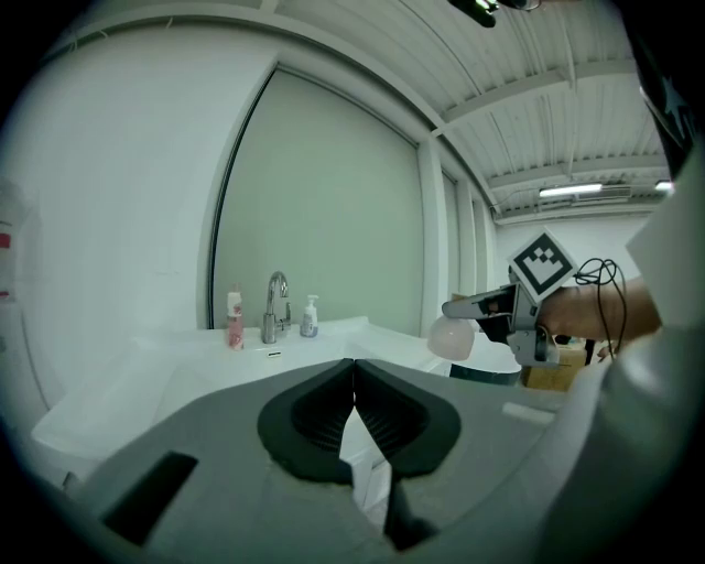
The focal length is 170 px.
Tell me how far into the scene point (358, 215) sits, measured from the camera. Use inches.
41.2 inches.
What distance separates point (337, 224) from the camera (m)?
0.957 meters.
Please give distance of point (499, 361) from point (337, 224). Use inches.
44.5 inches.
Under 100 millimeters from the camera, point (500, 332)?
No.
